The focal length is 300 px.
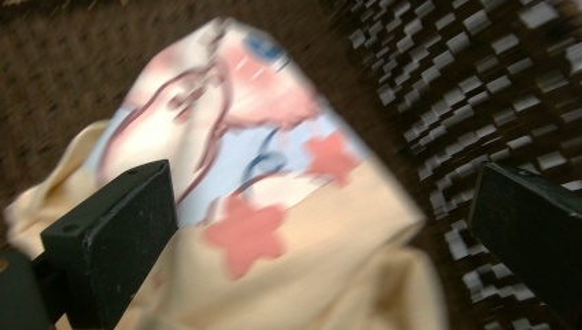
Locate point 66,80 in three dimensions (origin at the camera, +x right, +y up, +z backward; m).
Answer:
(-0.154, 0.058, -0.202)

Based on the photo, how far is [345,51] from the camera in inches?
8.91

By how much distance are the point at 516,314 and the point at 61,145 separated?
27.7 centimetres

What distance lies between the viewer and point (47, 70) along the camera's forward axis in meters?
0.204

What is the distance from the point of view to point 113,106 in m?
0.198

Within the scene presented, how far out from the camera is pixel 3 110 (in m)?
0.192

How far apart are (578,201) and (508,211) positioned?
0.043 feet

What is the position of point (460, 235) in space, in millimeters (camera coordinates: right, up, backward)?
(100, -41, -174)

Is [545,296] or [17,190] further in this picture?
[17,190]

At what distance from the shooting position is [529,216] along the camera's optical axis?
69 mm

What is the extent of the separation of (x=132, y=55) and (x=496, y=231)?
23.6 centimetres

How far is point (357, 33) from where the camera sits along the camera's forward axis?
21.9cm

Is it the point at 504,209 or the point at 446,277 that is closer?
the point at 504,209

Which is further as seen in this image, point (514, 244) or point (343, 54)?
point (343, 54)

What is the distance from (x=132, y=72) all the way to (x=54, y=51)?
58mm

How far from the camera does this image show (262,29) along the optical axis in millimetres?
229

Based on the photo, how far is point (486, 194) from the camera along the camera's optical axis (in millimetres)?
82
